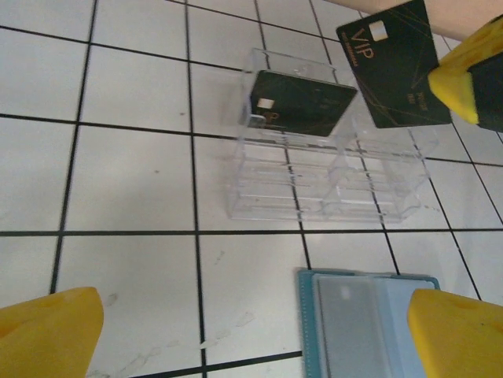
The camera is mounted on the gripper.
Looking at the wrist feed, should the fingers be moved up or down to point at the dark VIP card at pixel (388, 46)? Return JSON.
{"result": "up"}
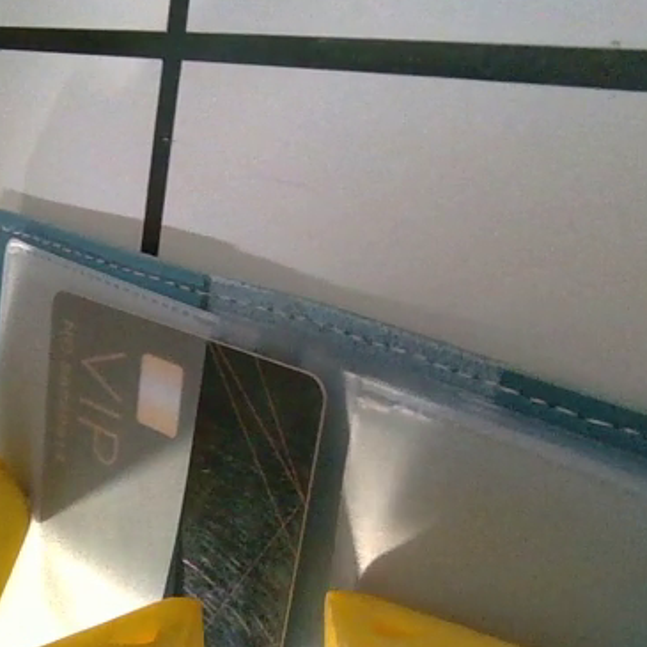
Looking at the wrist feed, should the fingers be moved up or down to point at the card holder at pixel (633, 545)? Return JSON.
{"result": "up"}
